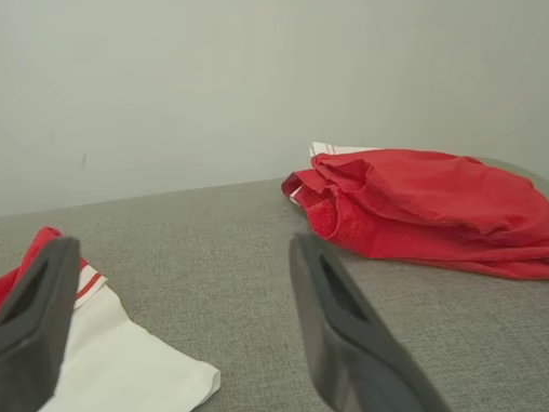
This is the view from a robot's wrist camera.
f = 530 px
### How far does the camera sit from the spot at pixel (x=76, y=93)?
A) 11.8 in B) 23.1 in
B) 23.1 in

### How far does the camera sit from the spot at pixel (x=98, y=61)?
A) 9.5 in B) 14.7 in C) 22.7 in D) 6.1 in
C) 22.7 in

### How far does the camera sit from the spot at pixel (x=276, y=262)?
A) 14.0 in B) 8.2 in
A) 14.0 in

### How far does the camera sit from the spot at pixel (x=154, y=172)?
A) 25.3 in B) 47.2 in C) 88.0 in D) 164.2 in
A) 25.3 in

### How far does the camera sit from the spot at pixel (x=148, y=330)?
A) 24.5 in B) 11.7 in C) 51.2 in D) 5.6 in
B) 11.7 in

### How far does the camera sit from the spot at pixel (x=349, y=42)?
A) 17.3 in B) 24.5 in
B) 24.5 in

